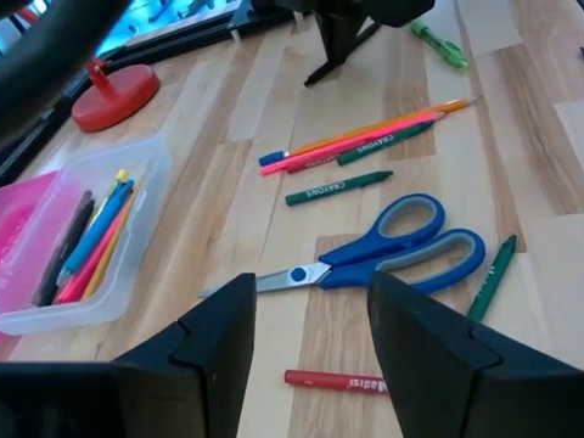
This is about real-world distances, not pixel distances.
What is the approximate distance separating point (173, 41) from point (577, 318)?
0.70 m

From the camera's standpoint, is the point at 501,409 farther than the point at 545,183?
No

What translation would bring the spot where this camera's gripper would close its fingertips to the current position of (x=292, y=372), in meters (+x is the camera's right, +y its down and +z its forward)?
(-0.006, 0.070, 0.119)

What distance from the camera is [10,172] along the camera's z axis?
1.876 ft

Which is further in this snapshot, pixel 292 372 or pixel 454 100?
pixel 454 100

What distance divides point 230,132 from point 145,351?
408mm

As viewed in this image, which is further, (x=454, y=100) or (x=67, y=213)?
(x=67, y=213)

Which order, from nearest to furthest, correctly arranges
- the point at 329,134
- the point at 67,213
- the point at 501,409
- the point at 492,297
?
the point at 501,409, the point at 492,297, the point at 329,134, the point at 67,213

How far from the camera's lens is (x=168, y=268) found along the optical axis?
13.01 inches

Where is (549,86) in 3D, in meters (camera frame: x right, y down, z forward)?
(0.209, -0.107, 0.326)

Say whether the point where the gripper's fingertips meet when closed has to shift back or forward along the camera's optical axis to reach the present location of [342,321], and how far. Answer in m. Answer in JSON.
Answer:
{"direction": "forward", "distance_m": 0.136}

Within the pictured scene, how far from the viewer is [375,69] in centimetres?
43.3

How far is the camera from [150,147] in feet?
1.39

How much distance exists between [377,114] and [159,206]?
0.757 feet

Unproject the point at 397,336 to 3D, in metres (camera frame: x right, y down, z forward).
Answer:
(0.022, 0.025, 0.085)

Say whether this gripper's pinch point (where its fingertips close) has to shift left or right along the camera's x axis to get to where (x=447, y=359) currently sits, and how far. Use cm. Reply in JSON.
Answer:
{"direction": "right", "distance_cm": 2.0}

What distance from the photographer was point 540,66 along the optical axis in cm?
34.6

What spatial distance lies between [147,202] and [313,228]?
164 millimetres

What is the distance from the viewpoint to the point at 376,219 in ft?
0.92

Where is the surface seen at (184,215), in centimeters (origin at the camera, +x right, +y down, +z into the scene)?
(-10.3, -0.3, 37.2)

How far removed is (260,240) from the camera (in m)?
0.32

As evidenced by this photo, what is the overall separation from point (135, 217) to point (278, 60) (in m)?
0.31

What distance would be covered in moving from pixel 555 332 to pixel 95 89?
683 mm

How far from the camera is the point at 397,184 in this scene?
0.31m

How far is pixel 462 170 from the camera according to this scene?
296 millimetres

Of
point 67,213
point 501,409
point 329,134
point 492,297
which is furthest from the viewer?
point 67,213

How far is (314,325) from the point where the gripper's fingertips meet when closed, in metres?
0.15
